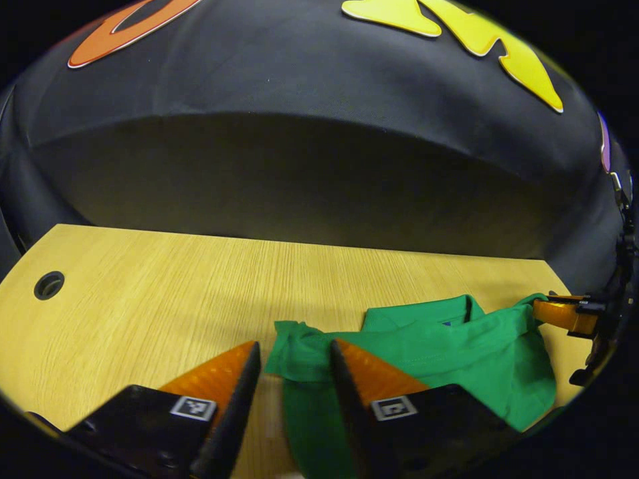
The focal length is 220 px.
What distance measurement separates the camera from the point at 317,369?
0.123m

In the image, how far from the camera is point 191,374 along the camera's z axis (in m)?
0.069

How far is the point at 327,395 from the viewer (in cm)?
10.8

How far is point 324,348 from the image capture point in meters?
0.136

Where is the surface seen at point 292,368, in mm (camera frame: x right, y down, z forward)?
(-17, 104, 125)

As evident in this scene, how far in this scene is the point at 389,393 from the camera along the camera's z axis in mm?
66

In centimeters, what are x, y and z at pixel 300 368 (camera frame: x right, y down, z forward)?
(-1.2, 10.3, 12.5)

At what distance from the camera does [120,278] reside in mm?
157

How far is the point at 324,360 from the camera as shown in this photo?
0.128m

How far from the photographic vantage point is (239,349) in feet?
0.348

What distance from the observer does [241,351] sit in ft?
0.339

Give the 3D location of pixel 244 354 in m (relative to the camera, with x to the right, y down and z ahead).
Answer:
(-0.041, 0.074, 0.100)
